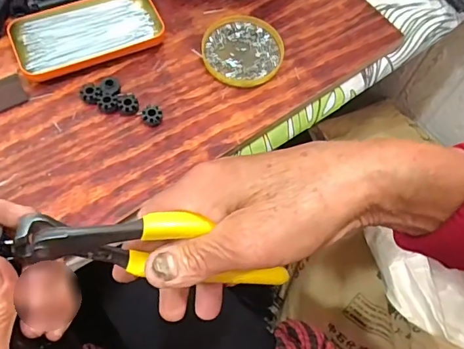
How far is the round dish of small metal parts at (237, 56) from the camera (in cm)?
47.6
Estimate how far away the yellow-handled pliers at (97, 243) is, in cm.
25.2
